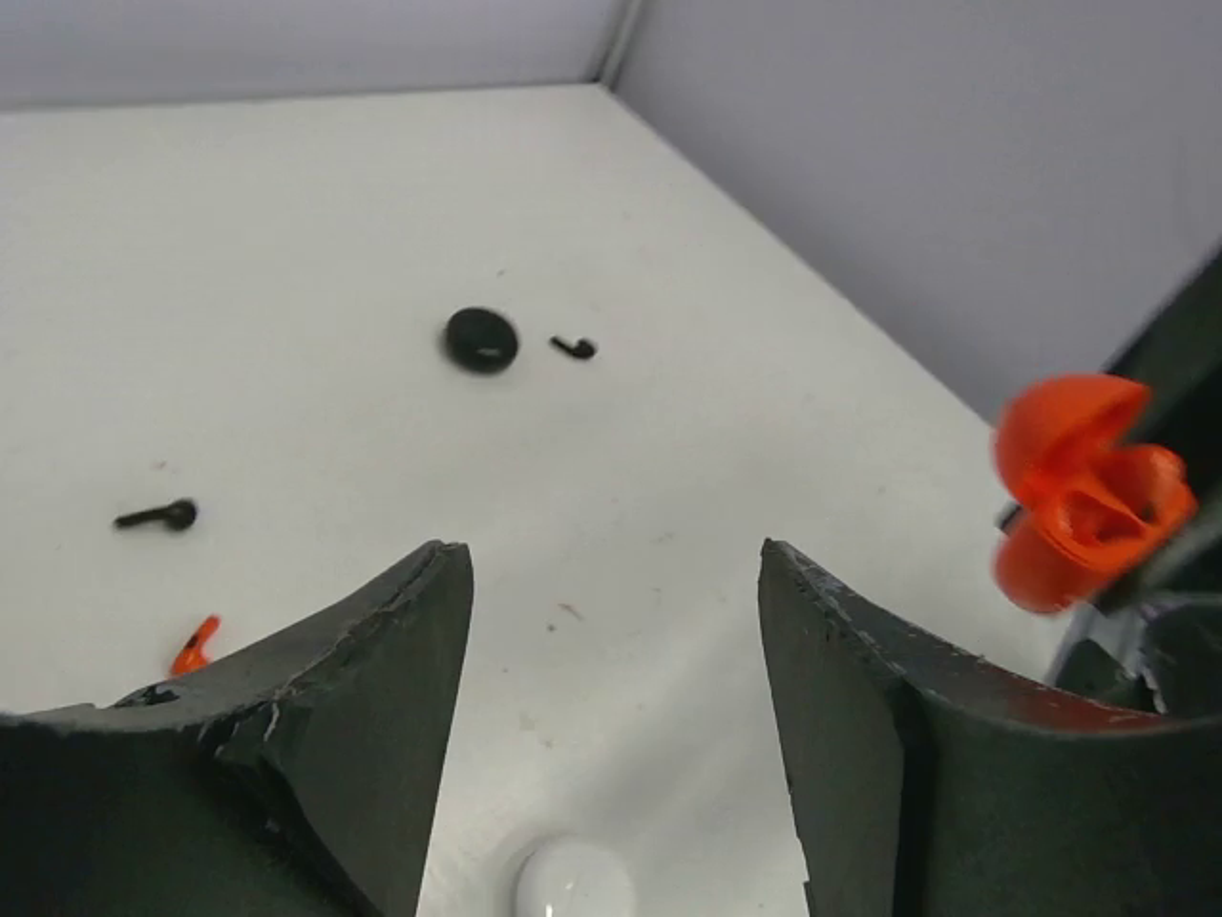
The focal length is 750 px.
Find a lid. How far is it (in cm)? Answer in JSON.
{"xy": [1066, 419], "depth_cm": 15.2}
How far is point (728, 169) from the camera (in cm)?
82.4
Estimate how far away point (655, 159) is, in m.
0.777
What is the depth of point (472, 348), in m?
0.474
